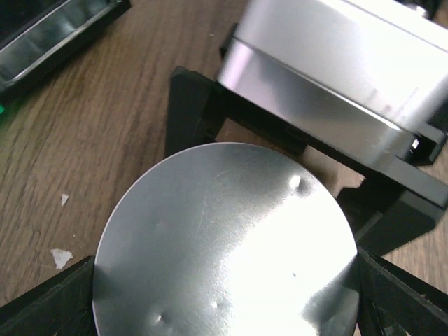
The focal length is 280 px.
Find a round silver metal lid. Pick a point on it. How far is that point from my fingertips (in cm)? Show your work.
Where the fingertips would meet: at (228, 270), depth ~ 9.5 cm
Round silver metal lid: at (227, 241), depth ~ 8.7 cm
Ahead = object depth - fingertip depth = 8.7 - 9.5 = -0.8 cm
Right of the fingertips ~ 0.0 cm
Down from the fingertips ~ -1.2 cm
Distance = sqrt(ahead**2 + right**2 + down**2) = sqrt((-0.8)**2 + 0.0**2 + (-1.2)**2) = 1.4 cm
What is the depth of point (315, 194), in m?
0.090
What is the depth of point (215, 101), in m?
0.119
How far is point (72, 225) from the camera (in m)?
0.191
